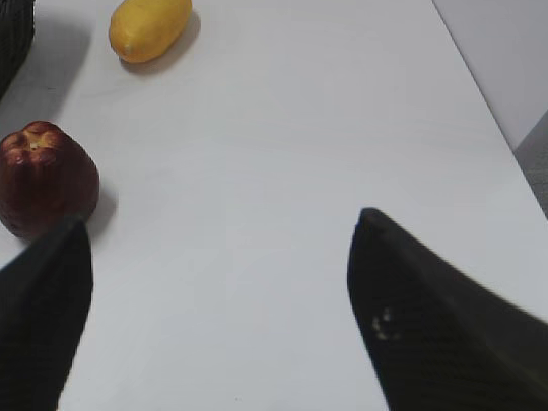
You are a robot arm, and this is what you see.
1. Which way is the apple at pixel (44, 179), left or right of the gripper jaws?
left
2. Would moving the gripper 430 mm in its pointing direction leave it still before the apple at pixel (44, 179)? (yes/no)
no
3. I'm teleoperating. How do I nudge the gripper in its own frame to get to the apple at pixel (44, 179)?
114 mm to the left / 80 mm down / 192 mm forward
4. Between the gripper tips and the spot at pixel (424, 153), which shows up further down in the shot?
the gripper tips
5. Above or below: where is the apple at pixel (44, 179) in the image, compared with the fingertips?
above
